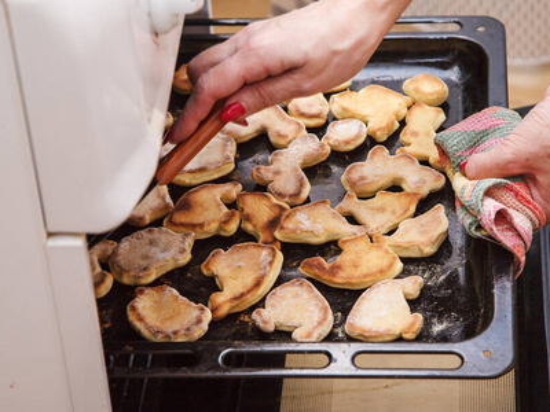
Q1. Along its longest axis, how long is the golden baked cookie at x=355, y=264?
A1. About 84mm.

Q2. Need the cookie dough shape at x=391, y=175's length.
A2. 94mm, roughly.

